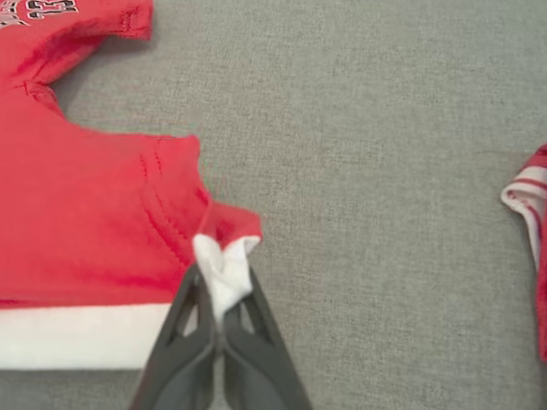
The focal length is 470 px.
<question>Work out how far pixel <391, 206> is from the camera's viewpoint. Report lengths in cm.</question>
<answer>about 24.8cm</answer>
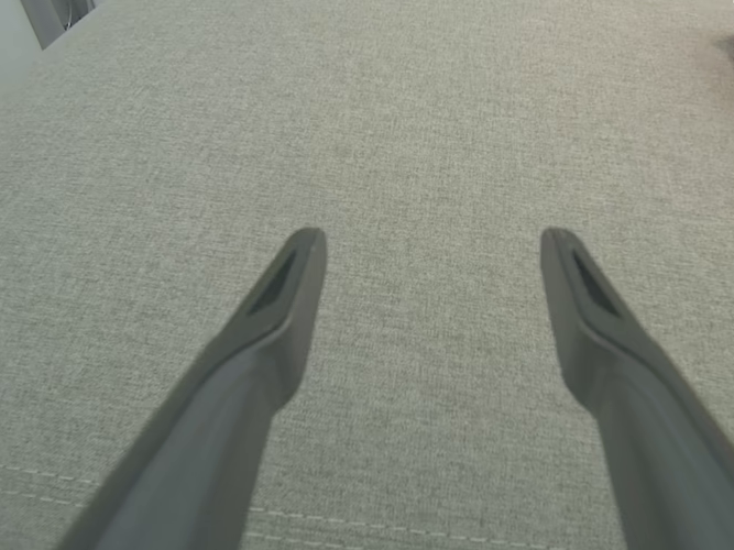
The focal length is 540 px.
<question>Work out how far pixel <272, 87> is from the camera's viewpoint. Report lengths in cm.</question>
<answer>about 28.4cm</answer>
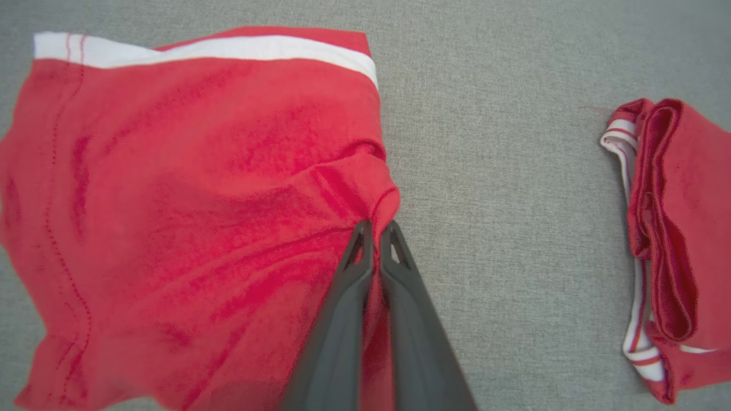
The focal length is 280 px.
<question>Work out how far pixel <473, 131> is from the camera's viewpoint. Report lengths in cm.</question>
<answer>about 18.3cm</answer>
